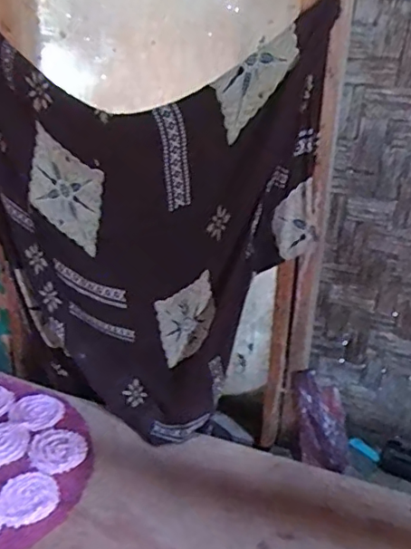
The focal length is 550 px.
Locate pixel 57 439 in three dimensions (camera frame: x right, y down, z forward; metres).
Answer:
(-0.214, 0.237, 0.819)

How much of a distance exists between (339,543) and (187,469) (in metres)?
0.213

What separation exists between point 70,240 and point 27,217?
0.256 ft

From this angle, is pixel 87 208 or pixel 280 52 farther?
pixel 87 208

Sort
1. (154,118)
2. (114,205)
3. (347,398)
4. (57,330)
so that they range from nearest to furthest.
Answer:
(154,118), (114,205), (57,330), (347,398)

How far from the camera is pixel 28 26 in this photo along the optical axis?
2.781ft

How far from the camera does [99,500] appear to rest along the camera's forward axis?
28.62 inches

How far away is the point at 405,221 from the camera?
2.622ft

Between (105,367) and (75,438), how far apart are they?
11.3 cm

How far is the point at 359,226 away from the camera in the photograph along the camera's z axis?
2.696ft

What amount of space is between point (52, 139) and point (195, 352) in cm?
37.2

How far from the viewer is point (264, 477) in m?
0.780

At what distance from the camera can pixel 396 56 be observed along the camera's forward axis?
704mm

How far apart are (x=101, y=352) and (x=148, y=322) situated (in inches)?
3.74

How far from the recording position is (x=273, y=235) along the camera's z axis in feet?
2.397

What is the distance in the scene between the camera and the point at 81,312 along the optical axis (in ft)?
2.800

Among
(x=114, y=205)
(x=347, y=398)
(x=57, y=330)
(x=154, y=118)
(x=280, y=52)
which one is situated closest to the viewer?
(x=280, y=52)

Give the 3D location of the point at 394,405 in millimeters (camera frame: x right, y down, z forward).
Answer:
(311, 214, 934)

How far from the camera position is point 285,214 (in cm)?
71.9

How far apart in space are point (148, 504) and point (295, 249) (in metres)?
0.379

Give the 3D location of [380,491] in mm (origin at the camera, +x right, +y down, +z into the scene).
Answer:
(238, 293, 779)

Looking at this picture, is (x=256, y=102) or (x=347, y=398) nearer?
(x=256, y=102)

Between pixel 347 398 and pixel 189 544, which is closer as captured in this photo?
pixel 189 544
